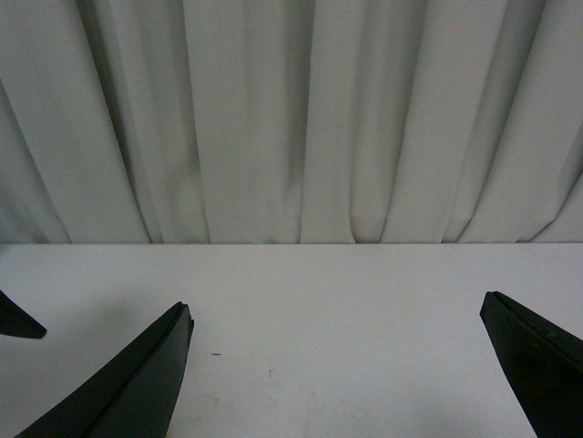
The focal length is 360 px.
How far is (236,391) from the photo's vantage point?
36.8 centimetres

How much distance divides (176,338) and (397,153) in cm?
45.7

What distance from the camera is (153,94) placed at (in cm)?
44.1

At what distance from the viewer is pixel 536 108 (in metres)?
0.44

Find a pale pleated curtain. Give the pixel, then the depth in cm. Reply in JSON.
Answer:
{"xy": [291, 119], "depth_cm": 46.4}

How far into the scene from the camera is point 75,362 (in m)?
0.40

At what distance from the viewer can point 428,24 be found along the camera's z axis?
0.39 metres

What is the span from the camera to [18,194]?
1.768 ft

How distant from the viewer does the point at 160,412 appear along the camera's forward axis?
0.269 ft

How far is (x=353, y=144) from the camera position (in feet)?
1.57

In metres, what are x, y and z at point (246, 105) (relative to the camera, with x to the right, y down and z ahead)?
(-0.055, -0.144, 0.442)

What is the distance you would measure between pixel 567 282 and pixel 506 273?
0.267ft

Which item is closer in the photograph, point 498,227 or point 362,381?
point 362,381

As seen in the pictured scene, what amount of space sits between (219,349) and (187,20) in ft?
1.20

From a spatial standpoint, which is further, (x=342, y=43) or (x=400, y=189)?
(x=400, y=189)

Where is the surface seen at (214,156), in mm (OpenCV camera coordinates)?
(-102, -88, 480)

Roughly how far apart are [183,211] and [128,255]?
11.5 centimetres
